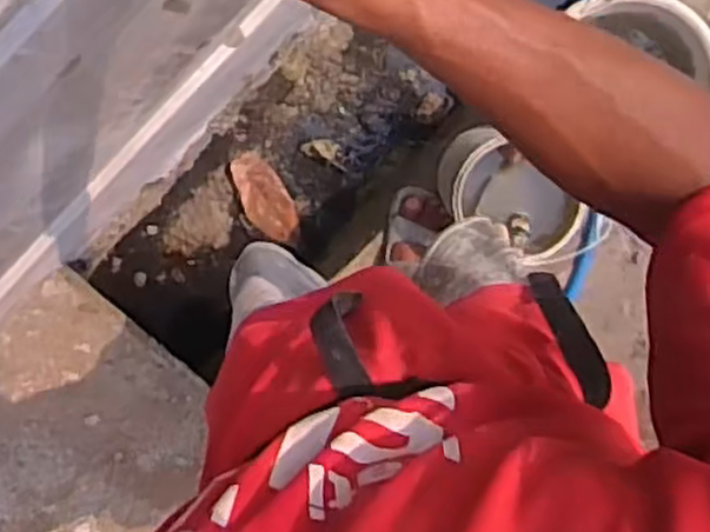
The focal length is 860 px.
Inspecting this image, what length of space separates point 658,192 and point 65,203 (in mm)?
812

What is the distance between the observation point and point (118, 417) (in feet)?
4.359

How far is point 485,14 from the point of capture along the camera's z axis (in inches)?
15.62

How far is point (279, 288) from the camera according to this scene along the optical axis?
81.1 cm

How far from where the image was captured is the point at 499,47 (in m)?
0.396

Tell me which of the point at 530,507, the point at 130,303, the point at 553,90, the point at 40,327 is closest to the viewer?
the point at 530,507

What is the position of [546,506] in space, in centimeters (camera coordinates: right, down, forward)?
(6.2, 7.8, 29.6)

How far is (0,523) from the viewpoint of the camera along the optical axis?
1.333 m

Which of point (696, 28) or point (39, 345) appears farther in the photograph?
point (39, 345)

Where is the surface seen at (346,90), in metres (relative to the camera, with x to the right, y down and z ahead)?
(-0.017, -0.337, 1.615)

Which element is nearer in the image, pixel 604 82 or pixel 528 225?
pixel 604 82

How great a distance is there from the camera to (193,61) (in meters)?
1.011

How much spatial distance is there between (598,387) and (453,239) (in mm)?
334

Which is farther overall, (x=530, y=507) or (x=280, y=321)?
(x=280, y=321)

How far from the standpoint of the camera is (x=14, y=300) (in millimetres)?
1224

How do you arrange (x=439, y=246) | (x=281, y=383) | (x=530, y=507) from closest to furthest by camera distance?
(x=530, y=507) < (x=281, y=383) < (x=439, y=246)

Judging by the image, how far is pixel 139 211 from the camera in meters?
1.401

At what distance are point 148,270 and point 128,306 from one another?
0.084m

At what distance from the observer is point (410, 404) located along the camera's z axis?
0.444m

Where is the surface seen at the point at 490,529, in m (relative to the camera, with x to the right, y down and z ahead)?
(0.043, 0.084, 0.292)

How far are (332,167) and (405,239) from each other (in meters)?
0.392

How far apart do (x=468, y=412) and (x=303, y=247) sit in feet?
4.094

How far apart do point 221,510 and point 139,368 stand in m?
0.999
